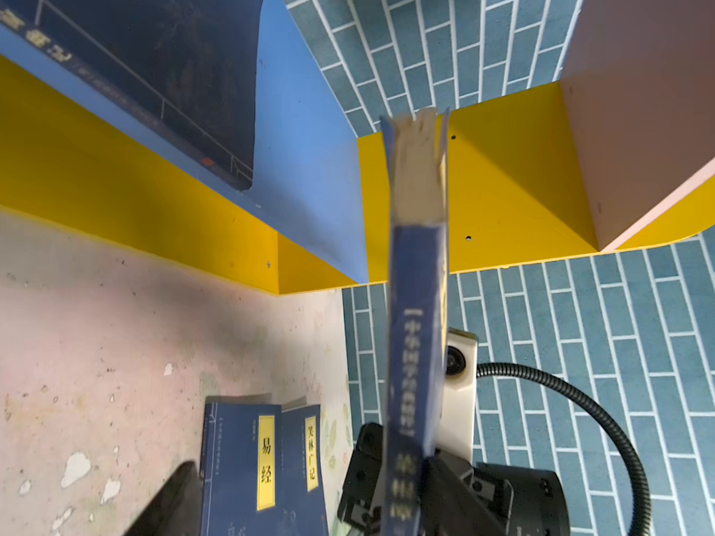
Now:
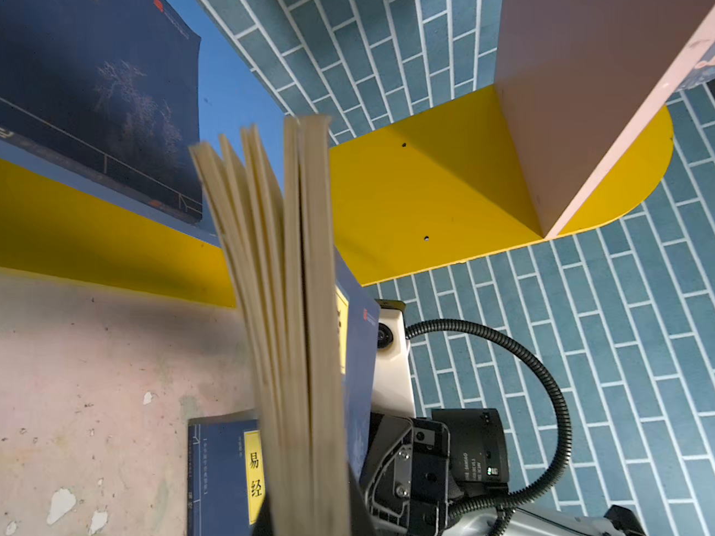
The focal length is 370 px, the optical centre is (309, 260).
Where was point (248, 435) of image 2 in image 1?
[263, 419]
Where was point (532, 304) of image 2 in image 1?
[564, 320]
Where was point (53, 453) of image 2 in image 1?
[72, 414]
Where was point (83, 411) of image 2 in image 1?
[105, 375]
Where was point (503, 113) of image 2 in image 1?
[567, 113]
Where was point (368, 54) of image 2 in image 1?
[422, 39]
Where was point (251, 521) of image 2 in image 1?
[259, 507]
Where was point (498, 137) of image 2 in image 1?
[558, 139]
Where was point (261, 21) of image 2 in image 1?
out of view
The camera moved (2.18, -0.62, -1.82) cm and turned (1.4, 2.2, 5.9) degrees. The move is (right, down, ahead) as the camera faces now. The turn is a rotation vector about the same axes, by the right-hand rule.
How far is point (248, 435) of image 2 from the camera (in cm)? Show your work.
Same point in image 1: (263, 419)
Lens distortion: small, but non-square pixels can throw off triangulation
Estimated depth: about 45.8 cm
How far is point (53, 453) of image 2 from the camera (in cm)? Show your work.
Same point in image 1: (72, 414)
Lens distortion: small, but non-square pixels can throw off triangulation
Estimated depth: about 26.5 cm
